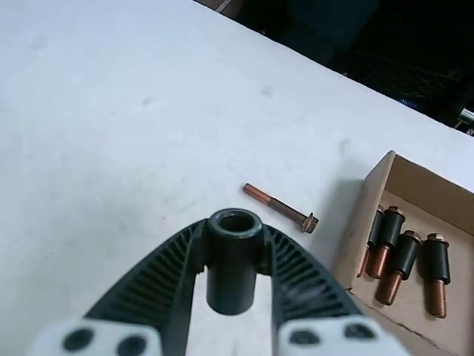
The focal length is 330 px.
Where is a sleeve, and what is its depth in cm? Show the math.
Position in the image: (233, 282)
Edges: (234, 208), (240, 313)
Size in the image = √((240 − 234)² + (313 − 208)²) = 105 px
True size ≈ 4.2 cm
Depth = focal length × true size / size in the image = 330 × 4.2 / 105 = 13.2 cm
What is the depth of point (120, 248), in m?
0.27
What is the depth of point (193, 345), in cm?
23.9
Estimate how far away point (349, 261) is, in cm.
25.5
